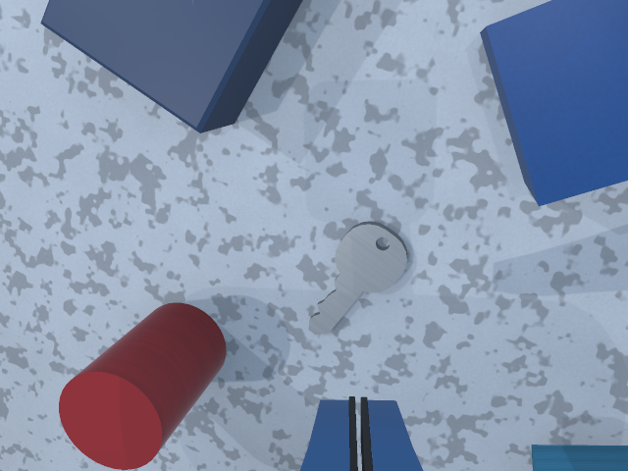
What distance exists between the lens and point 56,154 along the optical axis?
175 millimetres

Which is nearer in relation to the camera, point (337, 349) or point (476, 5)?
point (476, 5)

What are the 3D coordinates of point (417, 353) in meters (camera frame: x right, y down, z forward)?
(0.032, 0.036, 0.166)

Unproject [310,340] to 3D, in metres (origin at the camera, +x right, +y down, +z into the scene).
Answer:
(-0.001, 0.033, 0.174)

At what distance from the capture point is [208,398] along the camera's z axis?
19.0cm

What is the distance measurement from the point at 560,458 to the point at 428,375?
0.044m

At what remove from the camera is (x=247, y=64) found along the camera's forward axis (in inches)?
5.34

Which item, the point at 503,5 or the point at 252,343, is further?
the point at 252,343

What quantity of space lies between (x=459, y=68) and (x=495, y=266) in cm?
5.5

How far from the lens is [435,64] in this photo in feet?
0.462

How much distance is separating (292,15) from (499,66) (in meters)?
0.058

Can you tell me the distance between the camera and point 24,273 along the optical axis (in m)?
0.192

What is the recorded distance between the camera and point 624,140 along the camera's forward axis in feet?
0.368

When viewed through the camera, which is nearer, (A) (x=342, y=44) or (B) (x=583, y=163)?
(B) (x=583, y=163)

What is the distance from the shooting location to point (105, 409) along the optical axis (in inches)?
5.70

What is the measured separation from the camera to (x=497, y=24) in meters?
0.111

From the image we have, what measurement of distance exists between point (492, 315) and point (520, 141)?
59 mm
